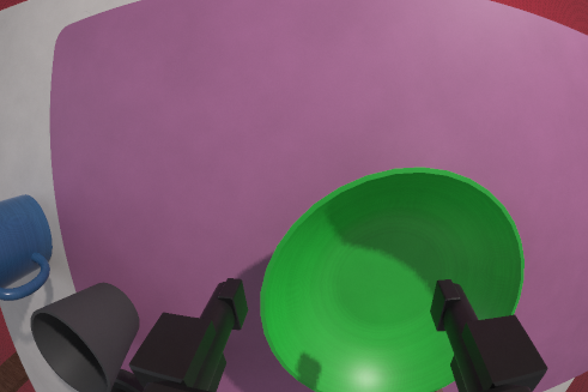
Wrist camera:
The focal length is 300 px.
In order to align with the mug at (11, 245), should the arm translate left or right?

Left.

